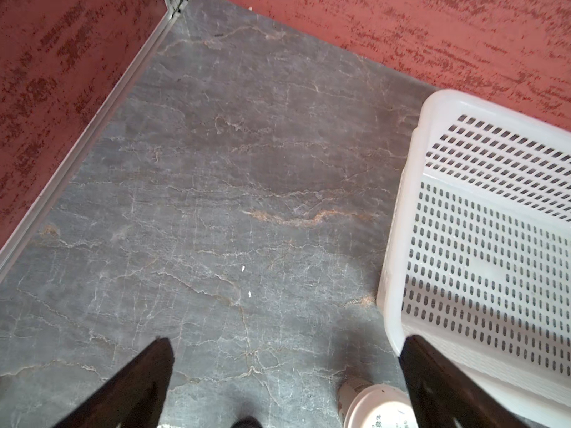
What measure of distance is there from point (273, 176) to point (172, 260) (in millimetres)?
158

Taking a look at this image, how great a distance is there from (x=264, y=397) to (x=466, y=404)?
24.7 centimetres

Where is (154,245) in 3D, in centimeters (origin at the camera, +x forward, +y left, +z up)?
(28.6, 15.5, -3.5)

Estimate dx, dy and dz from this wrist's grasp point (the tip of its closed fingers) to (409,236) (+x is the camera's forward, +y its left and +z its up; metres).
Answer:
(0.114, -0.108, 0.031)

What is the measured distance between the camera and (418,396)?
0.281 ft

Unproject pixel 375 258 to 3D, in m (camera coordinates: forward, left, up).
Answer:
(0.309, -0.116, -0.054)

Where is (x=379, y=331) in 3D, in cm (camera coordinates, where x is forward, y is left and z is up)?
(28.6, -11.3, -13.1)

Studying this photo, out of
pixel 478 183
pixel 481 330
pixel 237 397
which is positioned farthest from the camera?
pixel 478 183

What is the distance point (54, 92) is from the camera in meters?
0.308

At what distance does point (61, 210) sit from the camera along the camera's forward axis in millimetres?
286

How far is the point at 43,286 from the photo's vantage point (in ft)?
0.866

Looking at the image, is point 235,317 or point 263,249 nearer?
point 235,317

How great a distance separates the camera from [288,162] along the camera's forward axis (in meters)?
0.333

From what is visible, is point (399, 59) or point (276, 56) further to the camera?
point (399, 59)

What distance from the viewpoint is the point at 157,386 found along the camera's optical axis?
86mm

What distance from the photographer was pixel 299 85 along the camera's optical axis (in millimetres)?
369

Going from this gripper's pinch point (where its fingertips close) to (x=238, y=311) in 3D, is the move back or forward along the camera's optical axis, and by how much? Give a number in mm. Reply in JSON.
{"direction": "forward", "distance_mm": 181}

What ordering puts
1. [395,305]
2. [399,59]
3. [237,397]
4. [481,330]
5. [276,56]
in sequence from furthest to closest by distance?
[399,59] → [276,56] → [481,330] → [237,397] → [395,305]

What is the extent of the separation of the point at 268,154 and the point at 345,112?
138 mm

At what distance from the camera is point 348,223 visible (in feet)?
1.043

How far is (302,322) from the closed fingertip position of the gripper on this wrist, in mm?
198

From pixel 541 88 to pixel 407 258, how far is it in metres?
0.399

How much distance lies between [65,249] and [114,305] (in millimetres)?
84

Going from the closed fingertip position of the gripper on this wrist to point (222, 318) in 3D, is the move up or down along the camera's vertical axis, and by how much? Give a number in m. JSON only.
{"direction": "down", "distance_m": 0.060}

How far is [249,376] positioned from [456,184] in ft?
1.161

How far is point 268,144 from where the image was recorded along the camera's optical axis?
336mm

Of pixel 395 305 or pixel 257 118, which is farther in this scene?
pixel 257 118
